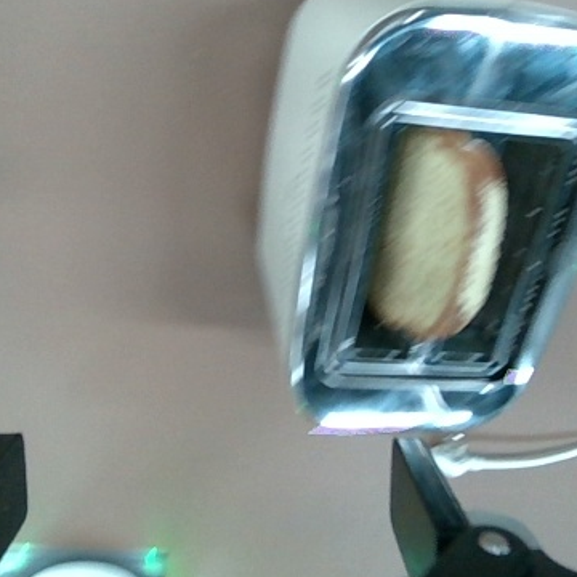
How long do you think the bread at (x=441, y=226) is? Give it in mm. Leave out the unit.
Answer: 108
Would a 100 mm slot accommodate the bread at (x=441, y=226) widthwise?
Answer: Yep.
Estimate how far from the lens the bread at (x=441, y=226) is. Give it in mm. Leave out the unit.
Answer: 301
